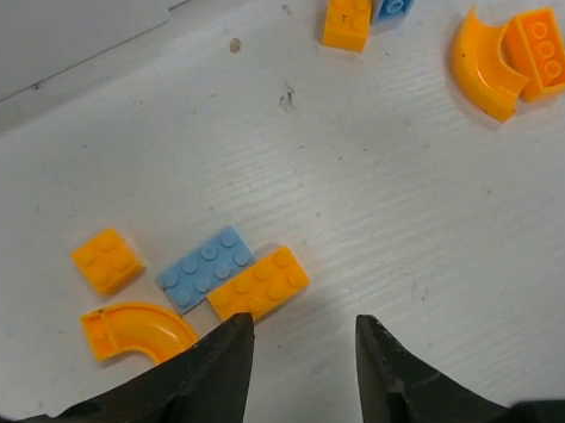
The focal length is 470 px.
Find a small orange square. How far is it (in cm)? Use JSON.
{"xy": [106, 261], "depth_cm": 15.0}
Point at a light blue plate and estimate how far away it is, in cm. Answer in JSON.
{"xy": [204, 268], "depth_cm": 16.0}
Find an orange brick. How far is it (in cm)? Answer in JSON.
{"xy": [260, 282], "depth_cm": 15.8}
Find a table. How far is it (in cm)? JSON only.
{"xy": [445, 255], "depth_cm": 17.5}
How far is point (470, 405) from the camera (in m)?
0.08
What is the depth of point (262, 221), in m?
0.17
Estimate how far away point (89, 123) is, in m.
0.16
